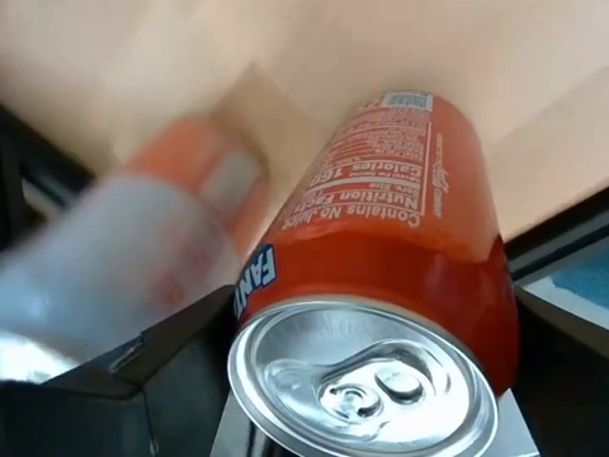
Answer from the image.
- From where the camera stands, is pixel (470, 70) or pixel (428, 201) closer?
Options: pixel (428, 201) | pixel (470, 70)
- pixel (428, 201)
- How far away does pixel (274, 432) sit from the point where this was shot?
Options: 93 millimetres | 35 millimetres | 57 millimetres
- 93 millimetres
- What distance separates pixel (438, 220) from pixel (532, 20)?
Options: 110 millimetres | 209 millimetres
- 110 millimetres
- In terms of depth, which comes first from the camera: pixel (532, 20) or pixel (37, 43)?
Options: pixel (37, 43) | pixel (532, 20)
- pixel (532, 20)
